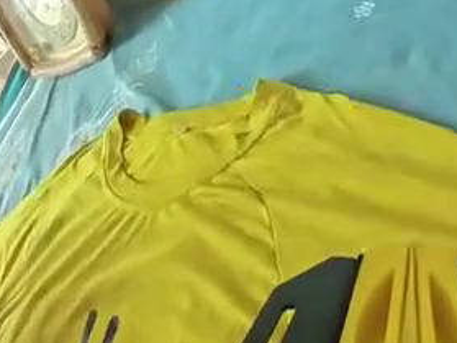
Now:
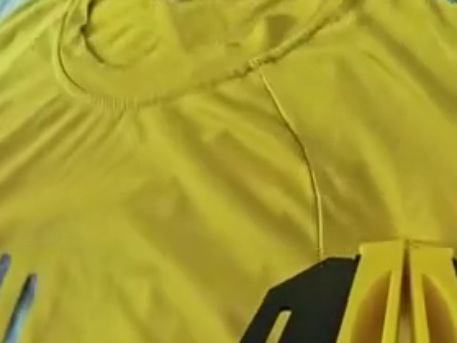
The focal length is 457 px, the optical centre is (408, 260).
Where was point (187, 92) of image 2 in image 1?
[195, 187]
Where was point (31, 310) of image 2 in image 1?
[116, 338]
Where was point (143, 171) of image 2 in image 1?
[177, 235]
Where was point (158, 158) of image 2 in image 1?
[185, 226]
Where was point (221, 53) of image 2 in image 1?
[212, 159]
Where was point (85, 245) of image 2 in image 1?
[147, 287]
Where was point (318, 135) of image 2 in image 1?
[270, 188]
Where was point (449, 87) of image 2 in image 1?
[337, 141]
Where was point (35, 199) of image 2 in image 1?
[110, 273]
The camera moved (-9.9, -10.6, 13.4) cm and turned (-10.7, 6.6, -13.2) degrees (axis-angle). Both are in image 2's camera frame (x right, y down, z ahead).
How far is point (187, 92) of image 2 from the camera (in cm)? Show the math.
Same point in image 1: (195, 187)
Lens distortion: too large to triangulate
Estimated depth ≈ 27.3 cm
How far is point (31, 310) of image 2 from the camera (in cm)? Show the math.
Same point in image 1: (116, 338)
Lens distortion: too large to triangulate
Estimated depth ≈ 25.1 cm
